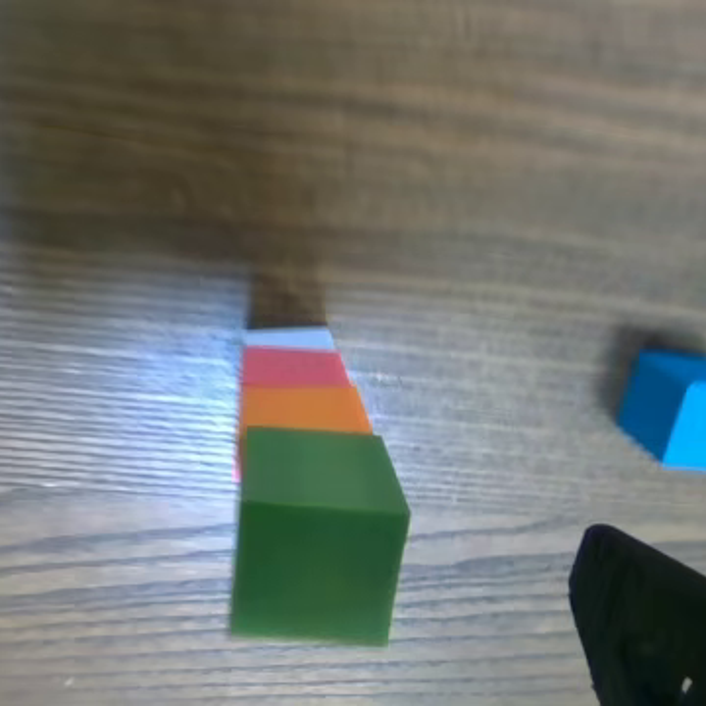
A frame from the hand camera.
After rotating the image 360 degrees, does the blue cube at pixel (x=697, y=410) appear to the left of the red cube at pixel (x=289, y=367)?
No.
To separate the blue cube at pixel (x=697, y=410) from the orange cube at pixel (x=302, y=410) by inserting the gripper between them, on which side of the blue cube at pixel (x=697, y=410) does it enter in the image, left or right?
Left.
